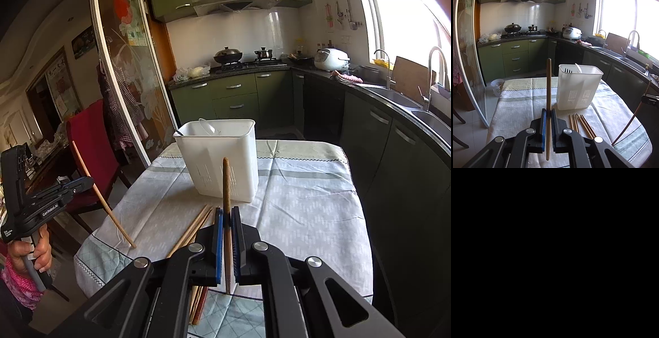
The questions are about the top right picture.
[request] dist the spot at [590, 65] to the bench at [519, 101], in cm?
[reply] 98.5cm
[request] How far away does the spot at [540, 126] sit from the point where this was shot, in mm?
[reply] 82mm
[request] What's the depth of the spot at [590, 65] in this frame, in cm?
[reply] 112.8cm
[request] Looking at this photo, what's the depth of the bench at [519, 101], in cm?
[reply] 37.1cm
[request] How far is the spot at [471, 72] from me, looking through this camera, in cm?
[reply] 74.9cm
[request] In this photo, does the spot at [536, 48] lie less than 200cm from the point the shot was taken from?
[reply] yes
